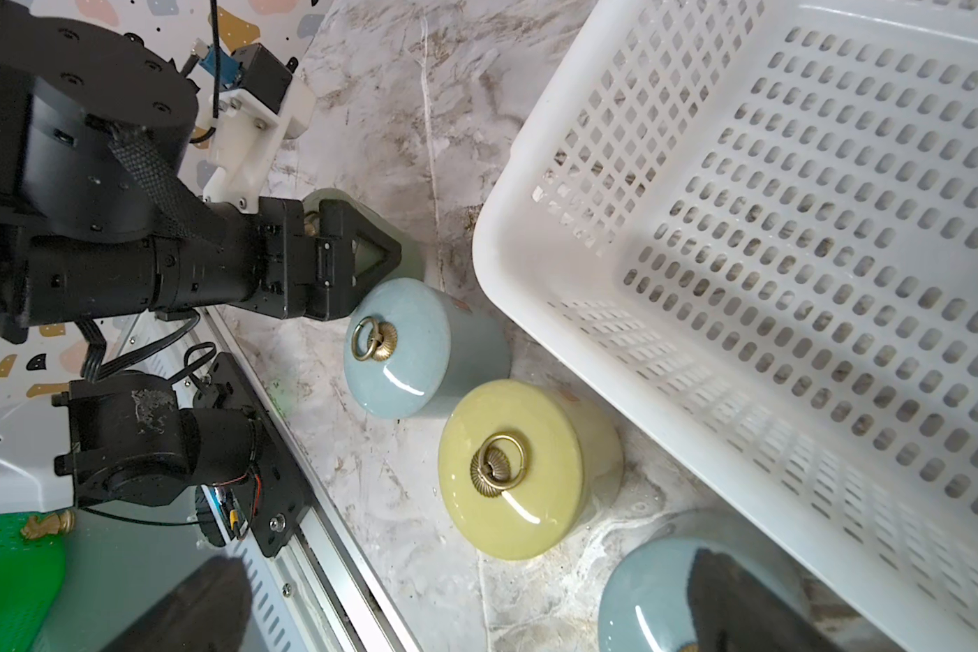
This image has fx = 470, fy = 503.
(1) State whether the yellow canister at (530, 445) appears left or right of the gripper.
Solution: The yellow canister at (530, 445)? right.
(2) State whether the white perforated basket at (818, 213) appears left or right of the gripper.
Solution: The white perforated basket at (818, 213)? right.
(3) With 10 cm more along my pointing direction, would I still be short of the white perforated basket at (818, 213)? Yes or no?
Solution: yes
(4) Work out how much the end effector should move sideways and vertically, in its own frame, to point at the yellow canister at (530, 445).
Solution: Shift 2.6 cm to the right and 5.9 cm down.
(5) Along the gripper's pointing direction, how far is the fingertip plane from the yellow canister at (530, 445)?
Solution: That'd be 10.5 cm.
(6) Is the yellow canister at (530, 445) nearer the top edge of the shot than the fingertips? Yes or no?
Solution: Yes.
